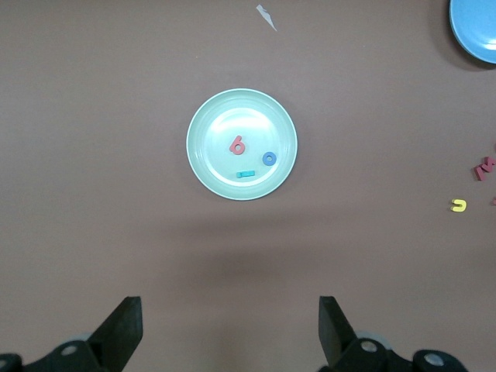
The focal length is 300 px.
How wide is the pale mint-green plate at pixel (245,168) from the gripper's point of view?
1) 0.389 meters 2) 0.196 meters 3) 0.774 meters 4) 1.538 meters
2
